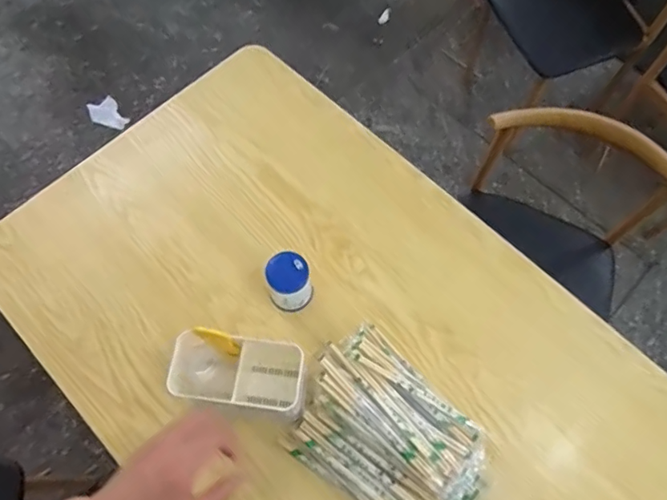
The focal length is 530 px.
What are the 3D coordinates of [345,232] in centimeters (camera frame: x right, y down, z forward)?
(1.8, -2.6, 78.7)

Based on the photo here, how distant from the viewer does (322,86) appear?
176.5 cm

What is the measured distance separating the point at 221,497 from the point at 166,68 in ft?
5.290

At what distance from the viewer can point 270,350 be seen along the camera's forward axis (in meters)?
0.697

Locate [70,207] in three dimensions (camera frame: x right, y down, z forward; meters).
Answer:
(-0.394, -0.063, 0.792)

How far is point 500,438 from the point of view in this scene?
678 mm

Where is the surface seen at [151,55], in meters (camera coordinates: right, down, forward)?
(-0.612, -0.652, 1.773)

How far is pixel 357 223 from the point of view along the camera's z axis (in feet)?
2.593

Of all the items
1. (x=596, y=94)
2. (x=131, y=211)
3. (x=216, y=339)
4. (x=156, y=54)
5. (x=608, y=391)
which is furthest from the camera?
(x=156, y=54)

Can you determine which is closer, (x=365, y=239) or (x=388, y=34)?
(x=365, y=239)

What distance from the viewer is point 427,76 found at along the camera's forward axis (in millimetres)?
1726

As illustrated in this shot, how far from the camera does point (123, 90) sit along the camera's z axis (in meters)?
1.683

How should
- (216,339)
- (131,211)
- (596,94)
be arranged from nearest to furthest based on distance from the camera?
(216,339), (131,211), (596,94)

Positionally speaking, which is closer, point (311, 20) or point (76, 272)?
point (76, 272)

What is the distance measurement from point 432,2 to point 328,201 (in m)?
1.290

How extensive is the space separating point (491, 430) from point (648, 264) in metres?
1.086

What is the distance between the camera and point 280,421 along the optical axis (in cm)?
67.4

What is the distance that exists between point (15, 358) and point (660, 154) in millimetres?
1499

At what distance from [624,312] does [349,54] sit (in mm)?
1163

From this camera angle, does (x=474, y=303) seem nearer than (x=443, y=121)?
Yes

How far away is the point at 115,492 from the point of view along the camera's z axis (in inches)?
17.38

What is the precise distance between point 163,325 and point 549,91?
1456mm

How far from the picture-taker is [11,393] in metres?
1.341
